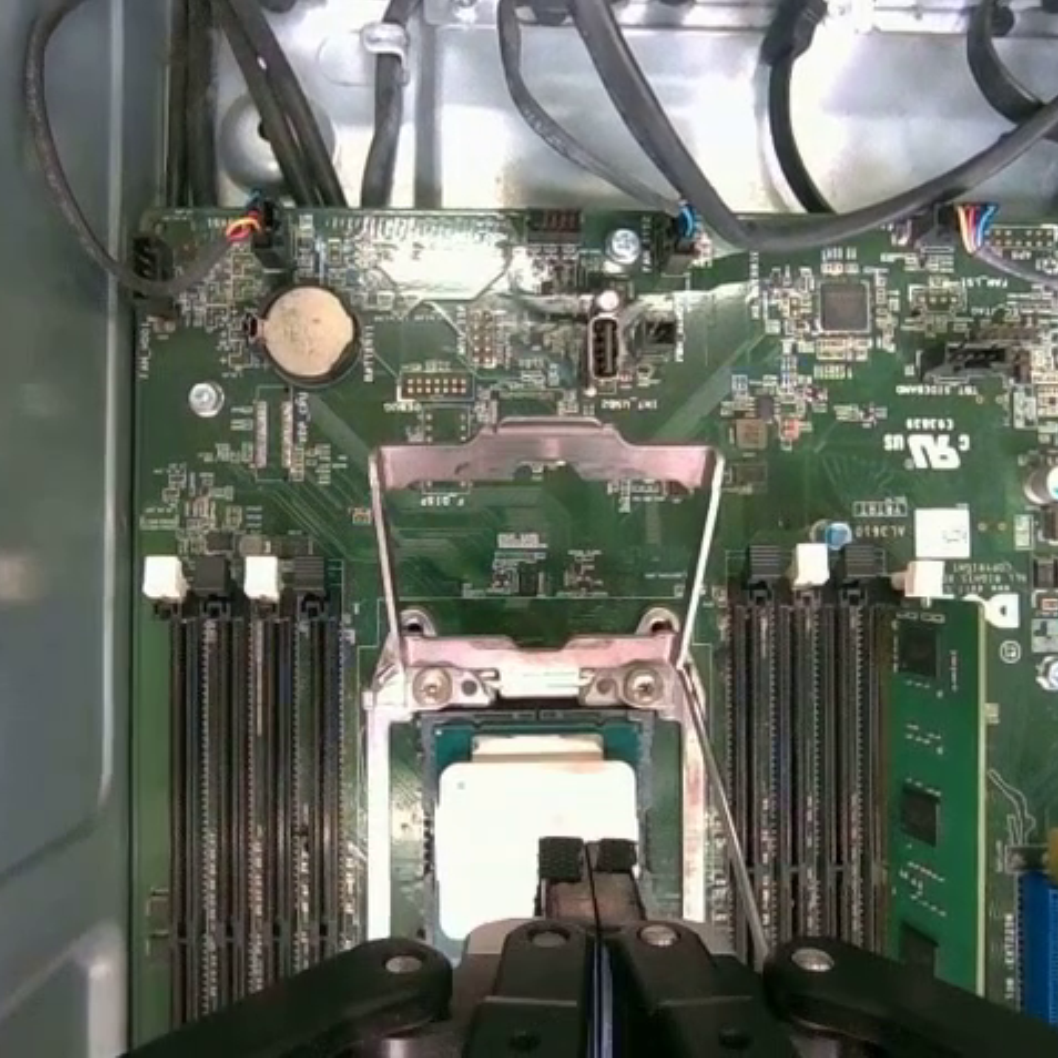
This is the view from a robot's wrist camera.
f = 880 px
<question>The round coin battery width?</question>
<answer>2.4 cm</answer>
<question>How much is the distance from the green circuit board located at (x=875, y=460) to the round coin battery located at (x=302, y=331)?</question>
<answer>13.3 cm</answer>
